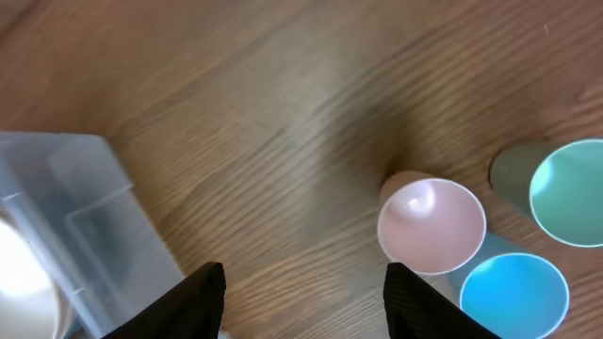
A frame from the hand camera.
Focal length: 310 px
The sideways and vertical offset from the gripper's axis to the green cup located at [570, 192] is 23 cm to the right and 6 cm down.
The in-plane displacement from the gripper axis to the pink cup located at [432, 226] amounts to 12 cm to the right and 9 cm down.
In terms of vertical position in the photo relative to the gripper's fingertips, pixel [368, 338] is further down.
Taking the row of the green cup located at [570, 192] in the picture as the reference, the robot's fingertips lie below it.
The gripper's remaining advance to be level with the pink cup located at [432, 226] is 16 cm.
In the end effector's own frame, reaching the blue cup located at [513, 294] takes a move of 18 cm to the right, 13 cm down and 12 cm forward.
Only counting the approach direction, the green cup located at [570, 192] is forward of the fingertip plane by 16 cm.
